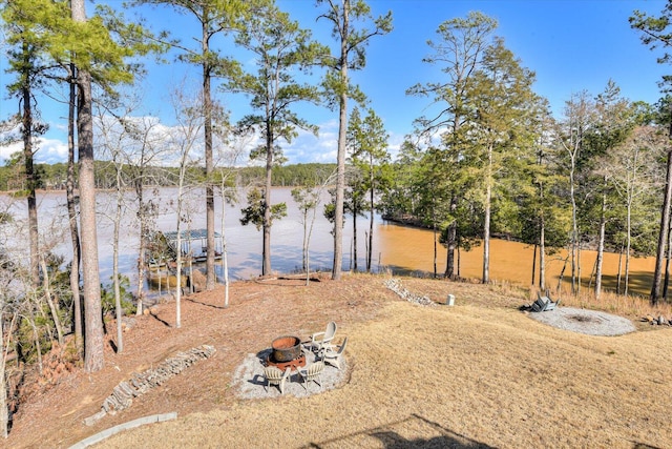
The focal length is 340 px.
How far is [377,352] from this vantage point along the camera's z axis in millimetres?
8367

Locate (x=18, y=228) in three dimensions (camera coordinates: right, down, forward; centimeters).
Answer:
(-839, 11, 891)

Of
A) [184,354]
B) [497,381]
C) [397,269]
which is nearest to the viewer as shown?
[497,381]

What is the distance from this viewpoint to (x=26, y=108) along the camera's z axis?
10.2m

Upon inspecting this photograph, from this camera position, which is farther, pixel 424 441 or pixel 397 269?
pixel 397 269

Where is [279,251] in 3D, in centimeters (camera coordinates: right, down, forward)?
(-510, 248, 3061)

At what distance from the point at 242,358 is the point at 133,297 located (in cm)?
1283

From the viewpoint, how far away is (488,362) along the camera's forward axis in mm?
7777

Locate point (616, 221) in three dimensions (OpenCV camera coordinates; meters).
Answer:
(14.91, -0.17, 17.91)

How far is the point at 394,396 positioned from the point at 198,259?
86.1ft

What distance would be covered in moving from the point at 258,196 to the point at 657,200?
22.2 meters

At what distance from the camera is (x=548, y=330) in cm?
992

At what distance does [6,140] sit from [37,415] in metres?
7.82

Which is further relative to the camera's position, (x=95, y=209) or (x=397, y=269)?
(x=397, y=269)

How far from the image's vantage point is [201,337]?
397 inches

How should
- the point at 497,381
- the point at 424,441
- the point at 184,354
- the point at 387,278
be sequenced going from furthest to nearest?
the point at 387,278 > the point at 184,354 > the point at 497,381 > the point at 424,441

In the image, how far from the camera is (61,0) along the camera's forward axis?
27.2ft

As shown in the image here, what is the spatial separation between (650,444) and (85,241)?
1210 centimetres

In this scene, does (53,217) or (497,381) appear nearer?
(497,381)

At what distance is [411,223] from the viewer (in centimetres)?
4856

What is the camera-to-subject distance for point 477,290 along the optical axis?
14.5 metres

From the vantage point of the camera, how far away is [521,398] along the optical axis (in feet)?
20.9

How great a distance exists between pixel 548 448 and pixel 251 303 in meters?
10.0
